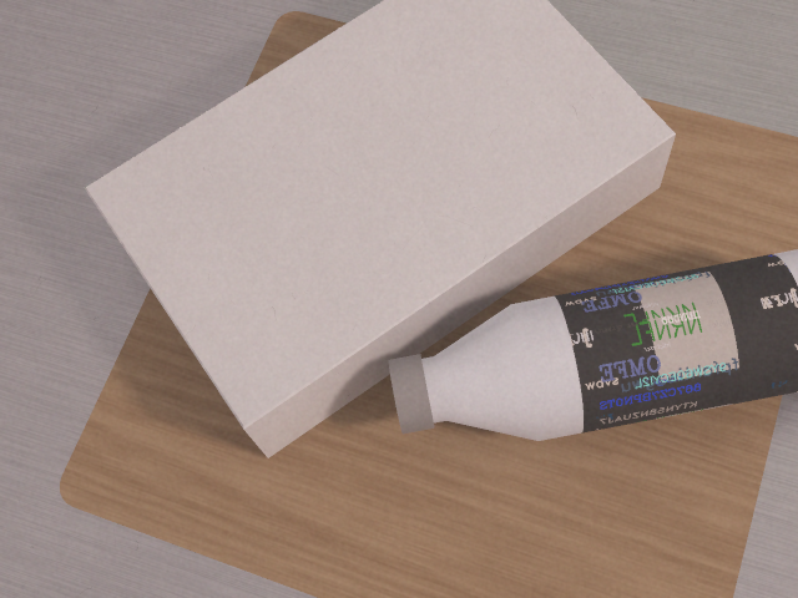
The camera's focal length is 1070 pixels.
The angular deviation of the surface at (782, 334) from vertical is 64°.
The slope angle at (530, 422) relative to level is 67°.
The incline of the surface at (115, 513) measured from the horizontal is 1°.
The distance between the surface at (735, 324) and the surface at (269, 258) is 18.1 cm.
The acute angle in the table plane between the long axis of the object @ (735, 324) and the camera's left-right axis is 10°.
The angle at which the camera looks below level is 68°.
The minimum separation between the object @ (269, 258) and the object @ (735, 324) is 0.4 cm.
